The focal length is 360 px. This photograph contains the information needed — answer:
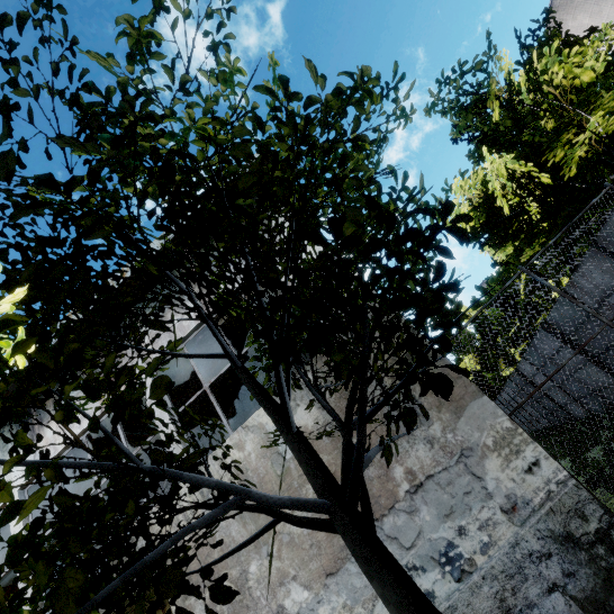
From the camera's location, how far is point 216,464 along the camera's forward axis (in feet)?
23.7

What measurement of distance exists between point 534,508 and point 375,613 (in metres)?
2.75

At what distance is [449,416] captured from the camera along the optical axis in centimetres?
592

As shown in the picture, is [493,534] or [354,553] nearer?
[354,553]

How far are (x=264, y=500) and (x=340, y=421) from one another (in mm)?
1555

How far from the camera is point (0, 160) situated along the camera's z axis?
2.29 meters

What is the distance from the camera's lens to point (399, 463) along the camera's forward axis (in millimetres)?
5978

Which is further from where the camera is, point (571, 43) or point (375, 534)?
point (571, 43)

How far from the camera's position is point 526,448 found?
5383 mm

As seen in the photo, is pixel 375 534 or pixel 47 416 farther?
pixel 47 416

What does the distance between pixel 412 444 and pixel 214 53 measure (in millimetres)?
6003

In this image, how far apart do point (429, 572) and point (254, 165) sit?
6006mm

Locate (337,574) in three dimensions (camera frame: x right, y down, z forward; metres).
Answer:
(0.49, 4.10, 5.82)

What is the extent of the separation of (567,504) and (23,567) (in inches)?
243

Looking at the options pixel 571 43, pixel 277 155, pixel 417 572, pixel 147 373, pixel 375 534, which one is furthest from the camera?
pixel 571 43

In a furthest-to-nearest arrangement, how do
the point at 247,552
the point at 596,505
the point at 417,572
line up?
the point at 247,552, the point at 417,572, the point at 596,505

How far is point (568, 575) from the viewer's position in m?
4.79

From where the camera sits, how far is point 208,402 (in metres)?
15.6

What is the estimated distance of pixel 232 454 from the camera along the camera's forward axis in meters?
7.16

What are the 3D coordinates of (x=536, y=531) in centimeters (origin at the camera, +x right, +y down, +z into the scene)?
(318, 308, 505)

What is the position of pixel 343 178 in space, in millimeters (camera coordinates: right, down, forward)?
(344, -1202, 3254)

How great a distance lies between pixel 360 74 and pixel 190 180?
177cm

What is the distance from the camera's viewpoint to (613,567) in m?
4.64
